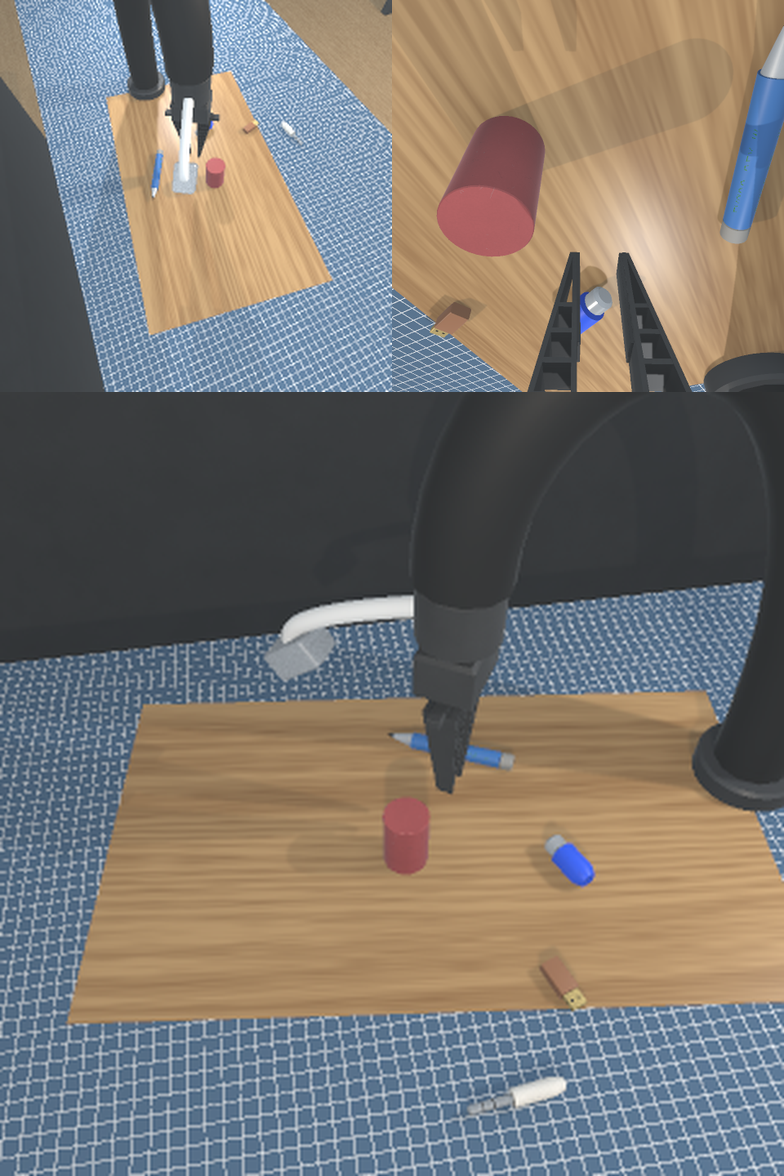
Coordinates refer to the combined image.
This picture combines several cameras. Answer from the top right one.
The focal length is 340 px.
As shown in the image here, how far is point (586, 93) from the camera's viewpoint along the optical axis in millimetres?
151

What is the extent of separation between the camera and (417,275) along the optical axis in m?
0.226

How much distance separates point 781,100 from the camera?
0.141m

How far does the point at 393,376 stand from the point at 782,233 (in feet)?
1.143

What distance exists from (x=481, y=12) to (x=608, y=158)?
8.4 centimetres

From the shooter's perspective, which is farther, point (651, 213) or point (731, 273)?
point (731, 273)

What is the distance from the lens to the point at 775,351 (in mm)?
294

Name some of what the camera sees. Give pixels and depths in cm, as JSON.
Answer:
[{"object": "marker", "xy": [761, 133], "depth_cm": 15.1}, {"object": "plug", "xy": [594, 306], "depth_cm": 22.2}, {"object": "cylinder", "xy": [495, 189], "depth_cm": 11.5}]

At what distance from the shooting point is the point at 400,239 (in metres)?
0.204

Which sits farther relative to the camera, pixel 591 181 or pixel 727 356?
pixel 727 356

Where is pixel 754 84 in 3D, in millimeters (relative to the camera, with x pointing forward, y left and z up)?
(151, -71, 48)

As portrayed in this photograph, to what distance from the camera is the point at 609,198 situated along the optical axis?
189 millimetres

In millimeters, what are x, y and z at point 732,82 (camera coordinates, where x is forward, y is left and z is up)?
(151, -62, 49)

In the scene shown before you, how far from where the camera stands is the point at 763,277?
0.233 metres

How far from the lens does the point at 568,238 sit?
20.7cm

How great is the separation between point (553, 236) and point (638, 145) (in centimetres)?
7.6

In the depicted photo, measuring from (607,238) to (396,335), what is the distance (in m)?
0.199

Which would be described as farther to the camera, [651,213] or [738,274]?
[738,274]
